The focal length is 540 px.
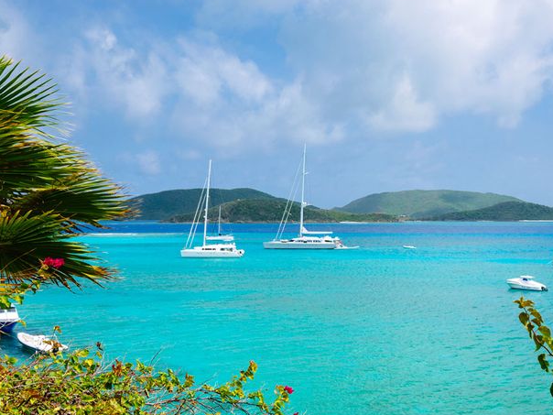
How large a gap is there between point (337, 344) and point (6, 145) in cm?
1972

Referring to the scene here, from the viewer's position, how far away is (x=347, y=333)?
81.8 feet

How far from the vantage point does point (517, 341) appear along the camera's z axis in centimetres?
2248

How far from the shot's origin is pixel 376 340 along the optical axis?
924 inches

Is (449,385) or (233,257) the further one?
(233,257)

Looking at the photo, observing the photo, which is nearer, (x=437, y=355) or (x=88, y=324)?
(x=437, y=355)

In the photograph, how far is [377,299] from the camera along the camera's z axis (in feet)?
118

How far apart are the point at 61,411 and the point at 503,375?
16.6 metres

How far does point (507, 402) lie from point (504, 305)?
60.6 feet

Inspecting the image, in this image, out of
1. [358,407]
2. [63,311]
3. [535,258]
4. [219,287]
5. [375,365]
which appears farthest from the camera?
[535,258]

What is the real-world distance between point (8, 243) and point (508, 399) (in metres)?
14.3

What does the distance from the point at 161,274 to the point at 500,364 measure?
3818 centimetres

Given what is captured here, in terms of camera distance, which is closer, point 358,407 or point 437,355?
point 358,407

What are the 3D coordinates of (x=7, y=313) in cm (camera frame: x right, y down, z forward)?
(-1006, 402, 2161)

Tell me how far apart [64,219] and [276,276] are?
45.5m

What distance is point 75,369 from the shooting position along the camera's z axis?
5.23 m

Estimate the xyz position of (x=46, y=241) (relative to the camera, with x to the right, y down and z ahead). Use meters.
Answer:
(-2.19, 0.33, 5.45)

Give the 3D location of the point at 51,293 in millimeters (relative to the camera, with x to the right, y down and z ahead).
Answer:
(-14930, 5780, 38081)

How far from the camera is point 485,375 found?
17.7 m

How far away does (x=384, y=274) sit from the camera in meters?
52.4

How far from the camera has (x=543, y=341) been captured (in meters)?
3.75

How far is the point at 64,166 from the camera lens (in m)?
5.56

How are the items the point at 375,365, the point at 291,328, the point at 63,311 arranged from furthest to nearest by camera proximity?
the point at 63,311
the point at 291,328
the point at 375,365
